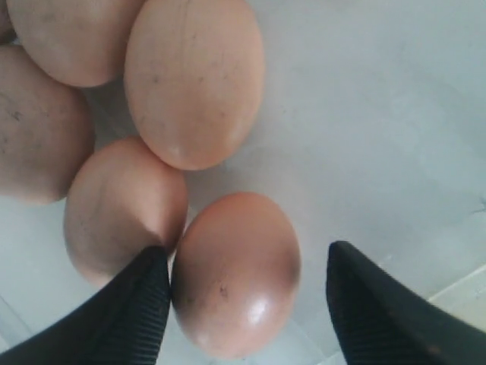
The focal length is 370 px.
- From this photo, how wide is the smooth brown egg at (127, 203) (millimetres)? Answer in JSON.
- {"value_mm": 41}
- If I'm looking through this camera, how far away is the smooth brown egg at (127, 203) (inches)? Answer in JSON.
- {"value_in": 4.5}
